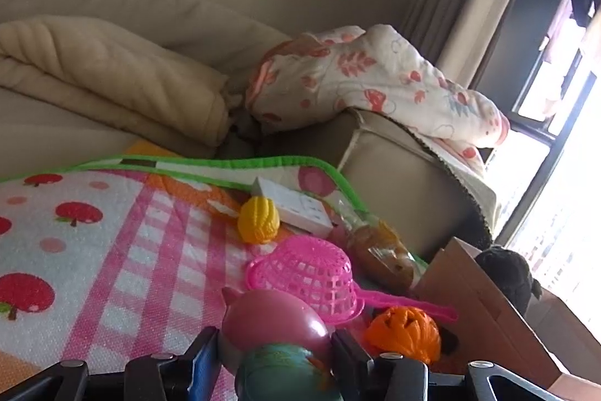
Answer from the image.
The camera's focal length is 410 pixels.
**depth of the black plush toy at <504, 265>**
Roughly 12.3 inches

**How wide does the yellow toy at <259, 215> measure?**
Roughly 1.2 inches

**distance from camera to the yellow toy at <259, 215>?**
Roughly 12.1 inches

